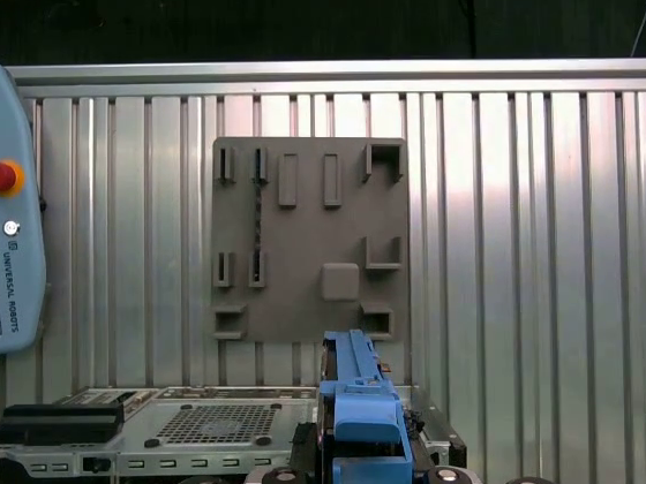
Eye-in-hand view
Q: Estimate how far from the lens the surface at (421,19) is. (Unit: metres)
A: Around 1.326 metres.
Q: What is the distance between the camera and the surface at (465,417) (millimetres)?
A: Somewhere near 483 millimetres.
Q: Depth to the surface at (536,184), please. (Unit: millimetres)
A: 493 millimetres.
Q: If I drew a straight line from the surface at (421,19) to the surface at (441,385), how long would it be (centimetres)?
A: 117.3 centimetres or so.
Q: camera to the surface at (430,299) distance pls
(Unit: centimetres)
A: Approximately 48.9 centimetres.
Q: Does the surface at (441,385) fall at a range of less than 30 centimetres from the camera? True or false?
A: False.
